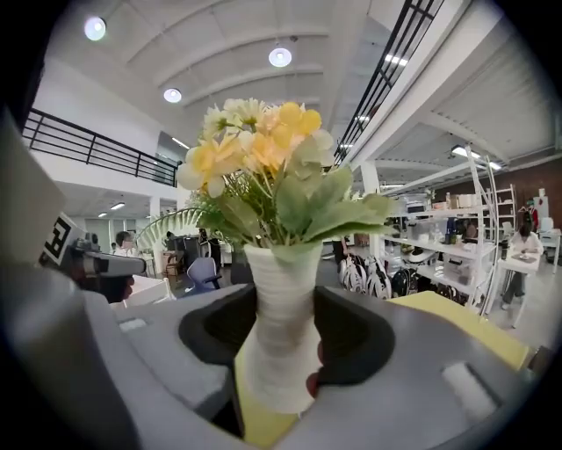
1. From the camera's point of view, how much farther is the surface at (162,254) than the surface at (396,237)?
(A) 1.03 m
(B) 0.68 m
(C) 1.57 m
A
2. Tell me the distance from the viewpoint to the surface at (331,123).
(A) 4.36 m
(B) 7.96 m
A
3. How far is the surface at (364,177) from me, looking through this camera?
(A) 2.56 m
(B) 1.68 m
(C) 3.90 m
A
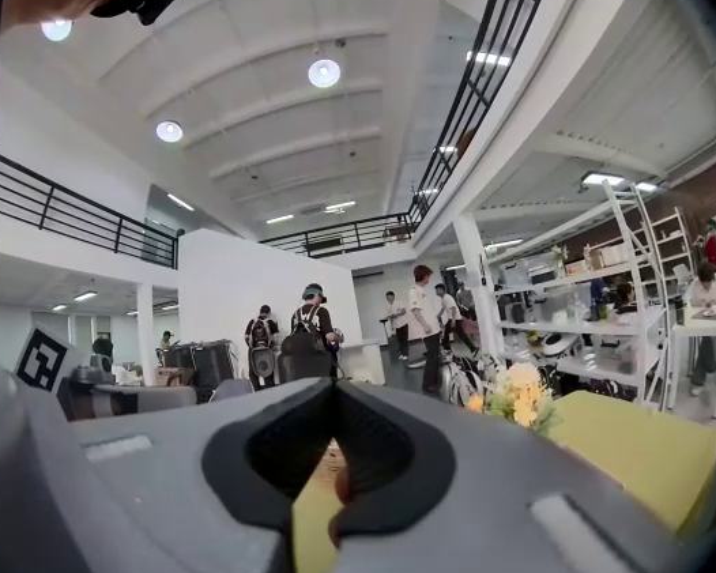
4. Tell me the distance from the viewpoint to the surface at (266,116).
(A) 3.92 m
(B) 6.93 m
A
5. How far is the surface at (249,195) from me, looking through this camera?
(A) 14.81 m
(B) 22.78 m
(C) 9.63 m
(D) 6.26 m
D
